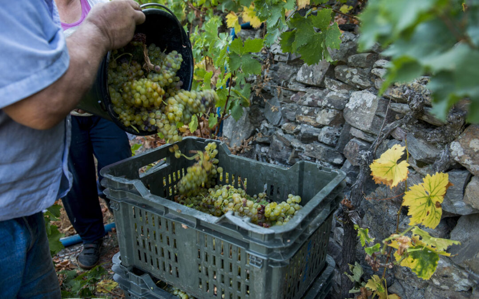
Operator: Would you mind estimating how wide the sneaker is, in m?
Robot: Around 0.10 m, I'd say.
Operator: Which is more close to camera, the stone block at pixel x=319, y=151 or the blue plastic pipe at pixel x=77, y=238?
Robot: Going with the stone block.
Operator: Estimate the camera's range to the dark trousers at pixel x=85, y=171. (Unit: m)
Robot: Around 2.34 m.
